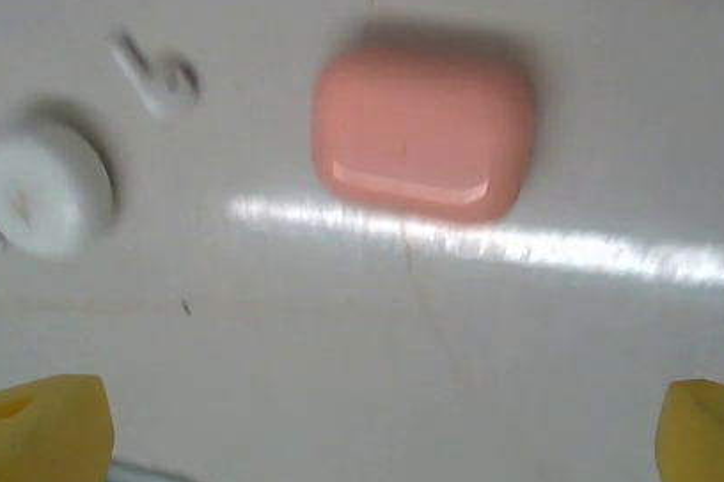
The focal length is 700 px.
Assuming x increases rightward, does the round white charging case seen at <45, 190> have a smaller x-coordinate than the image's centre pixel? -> yes
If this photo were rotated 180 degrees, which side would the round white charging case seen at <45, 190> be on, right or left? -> right
